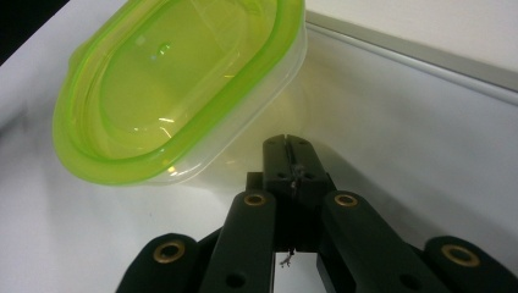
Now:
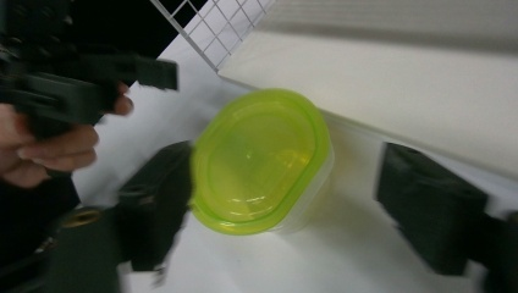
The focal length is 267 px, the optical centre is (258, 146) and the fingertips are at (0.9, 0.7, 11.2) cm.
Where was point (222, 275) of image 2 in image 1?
[127, 233]
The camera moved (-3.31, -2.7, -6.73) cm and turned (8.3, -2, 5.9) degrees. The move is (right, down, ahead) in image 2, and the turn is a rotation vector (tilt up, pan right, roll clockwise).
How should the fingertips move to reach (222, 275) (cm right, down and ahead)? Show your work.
Match in image 1: (127, 233)
Lens distortion: small
Corrected for the turn = (127, 233) rotated by (-8.3, 2, -5.9) degrees = (142, 290)
Shift in x = 142 - 222 = -80 px
Pixels from centre = 142 - 258 = -116 px
Depth = (focal length · move right - pixels from centre · move ahead) / shift = (267 · (-3.31) - (-116) · (-6.73)) / (-80) = (-883.77 - 780.68) / (-80) = -1664.45 / (-80) = 20.8 cm
Right of the camera ≈ -2.8 cm
Down from the camera ≈ 10.2 cm
From the fingertips = (right, down, depth) - fingertips = (-2.8, 10.2, 20.8) - (0.9, 0.7, 11.2) = (-3.7, 9.5, 9.6) cm
If I closed now, would that point be between the fingertips? no
